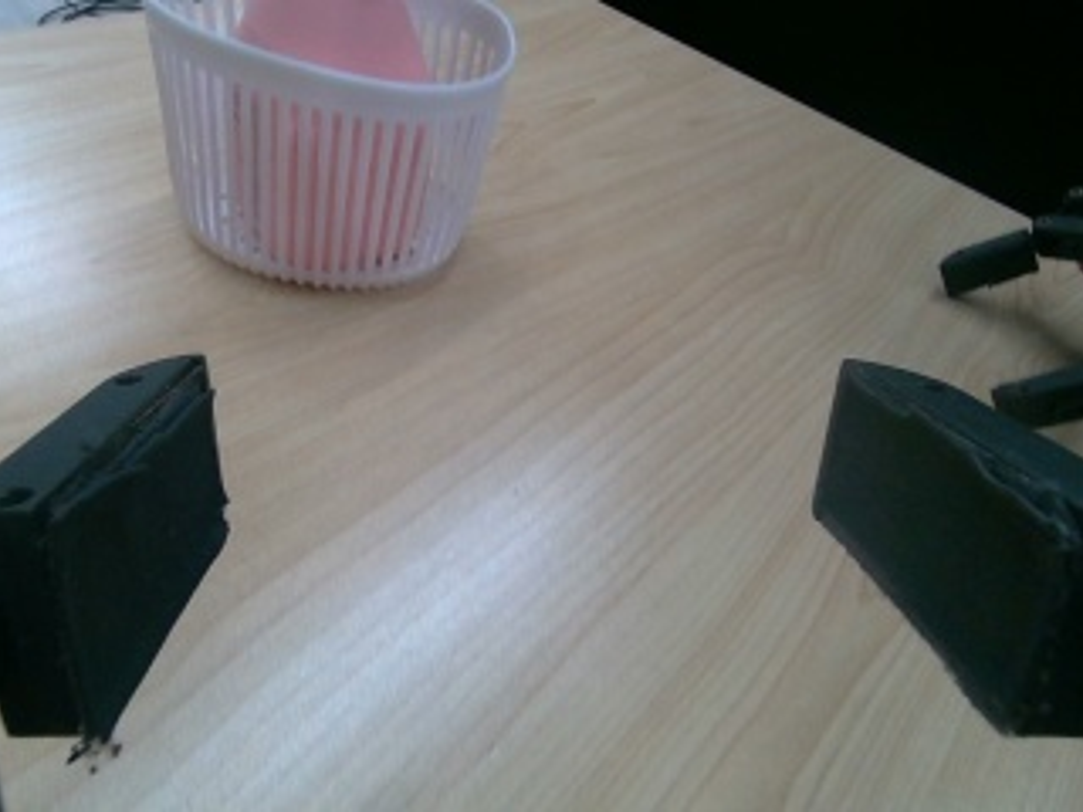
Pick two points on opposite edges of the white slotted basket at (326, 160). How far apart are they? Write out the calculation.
True size ≈ 12.1 cm
Opposite edges: (167, 143), (489, 143)
Size in the image = 489 - 167 = 322 px
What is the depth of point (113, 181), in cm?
32.9
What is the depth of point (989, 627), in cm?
7.2
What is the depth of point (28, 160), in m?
0.328
